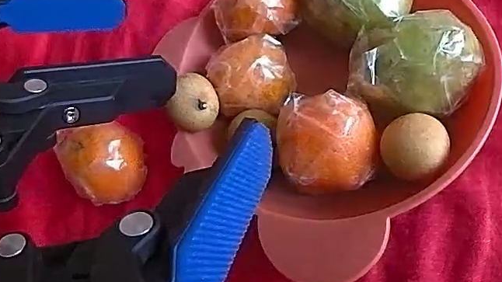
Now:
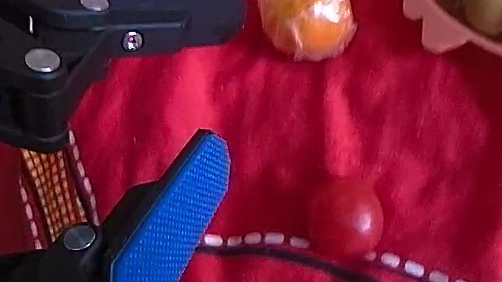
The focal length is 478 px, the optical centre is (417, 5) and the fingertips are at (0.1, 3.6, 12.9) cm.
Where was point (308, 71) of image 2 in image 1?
[112, 214]
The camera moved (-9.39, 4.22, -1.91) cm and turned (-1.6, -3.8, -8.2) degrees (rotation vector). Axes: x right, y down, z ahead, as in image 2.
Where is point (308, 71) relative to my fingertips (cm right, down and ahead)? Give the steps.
Same point in image 1: (112, 214)
Lens distortion: too large to triangulate
Depth ≈ 20.0 cm
Right of the camera = (x − centre x) × depth ÷ focal length = (308 − 417) × 20.0 ÷ 478 = -4.6 cm
Down from the camera = (y − centre y) × depth ÷ focal length = (71 − 5) × 20.0 ÷ 478 = 2.8 cm
Offset = (right, down, depth) − fingertips = (-4.6, 2.8, 20.0) − (0.1, 3.6, 12.9) = (-4.7, -0.8, 7.1) cm
Between the fingers? no
